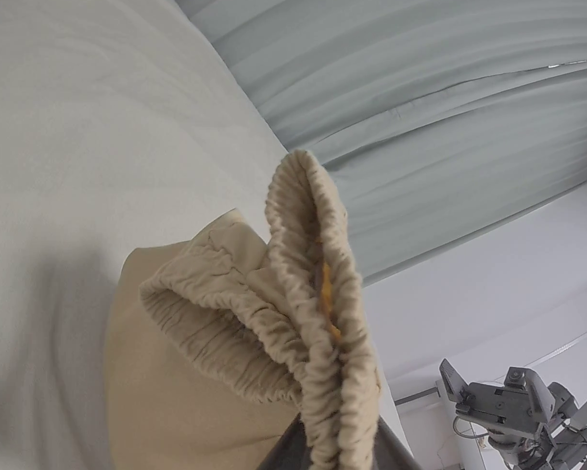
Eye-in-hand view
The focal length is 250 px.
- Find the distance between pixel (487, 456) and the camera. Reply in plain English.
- It's 1.19 m away.
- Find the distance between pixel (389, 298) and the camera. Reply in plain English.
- It's 1.97 m away.
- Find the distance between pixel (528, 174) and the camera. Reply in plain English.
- It's 1.36 m away.
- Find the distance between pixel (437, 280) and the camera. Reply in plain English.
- It's 1.84 m away.
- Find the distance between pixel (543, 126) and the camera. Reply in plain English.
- It's 1.07 m away.
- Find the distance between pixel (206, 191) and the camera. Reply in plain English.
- It's 0.41 m away.
